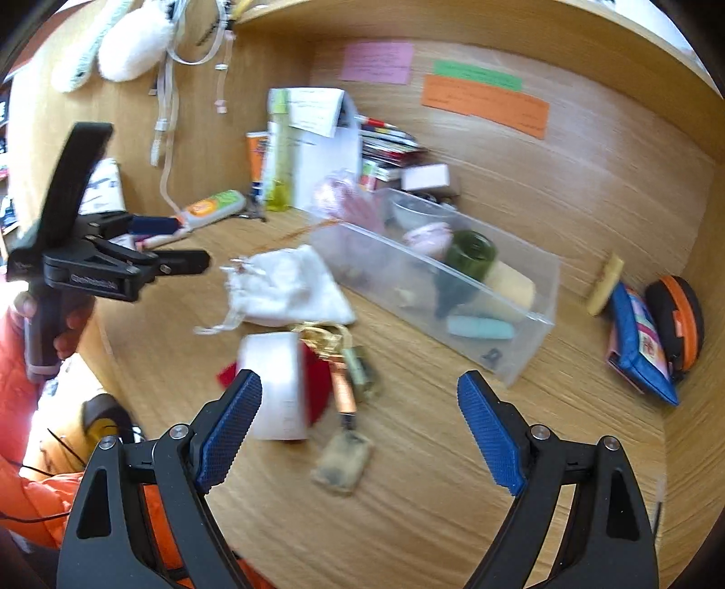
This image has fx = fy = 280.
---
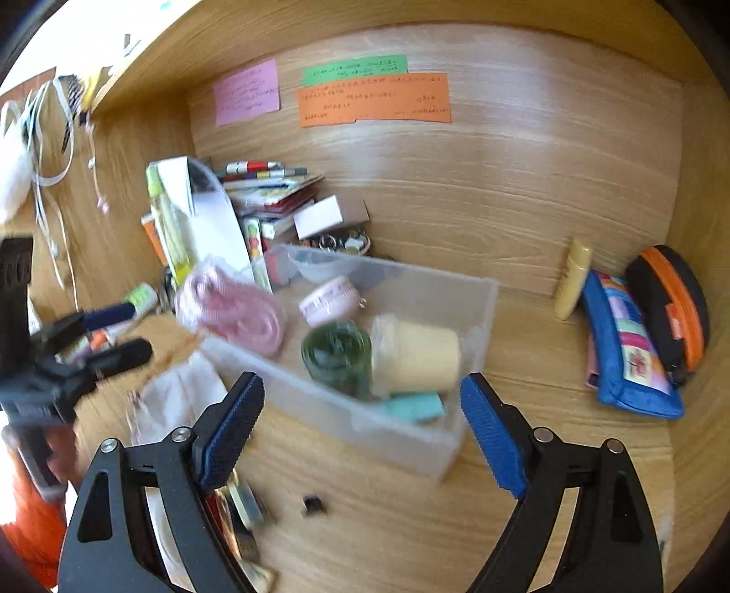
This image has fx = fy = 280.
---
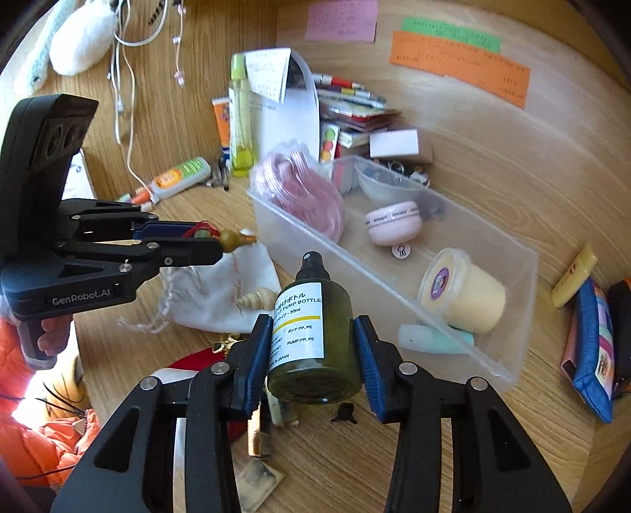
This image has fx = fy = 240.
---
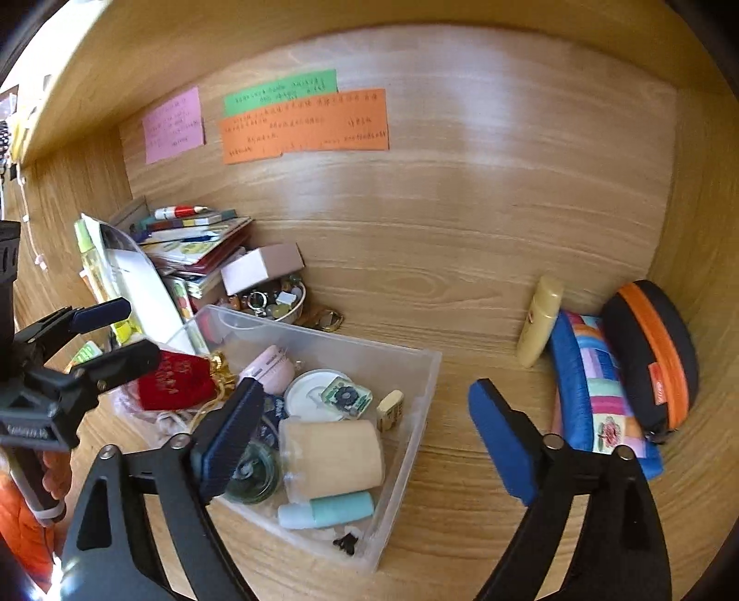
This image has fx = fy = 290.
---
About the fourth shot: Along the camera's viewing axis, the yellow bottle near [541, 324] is 0.24 meters out.
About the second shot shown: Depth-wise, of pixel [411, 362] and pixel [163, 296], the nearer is pixel [411, 362].
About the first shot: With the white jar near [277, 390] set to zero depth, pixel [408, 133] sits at 0.29 meters.
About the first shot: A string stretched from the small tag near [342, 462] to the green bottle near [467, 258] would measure 0.16 meters.
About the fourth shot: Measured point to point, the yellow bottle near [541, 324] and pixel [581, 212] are 0.12 meters apart.
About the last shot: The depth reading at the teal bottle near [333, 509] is 0.17 meters.
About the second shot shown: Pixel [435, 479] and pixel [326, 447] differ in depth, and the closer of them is pixel [435, 479].
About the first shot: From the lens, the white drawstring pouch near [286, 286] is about 0.23 meters away.
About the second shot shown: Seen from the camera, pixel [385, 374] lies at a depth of 0.19 meters.
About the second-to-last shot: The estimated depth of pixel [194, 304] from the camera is 0.17 meters.
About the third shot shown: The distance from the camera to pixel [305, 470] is 0.12 meters.
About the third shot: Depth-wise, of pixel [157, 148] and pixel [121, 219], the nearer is pixel [121, 219].
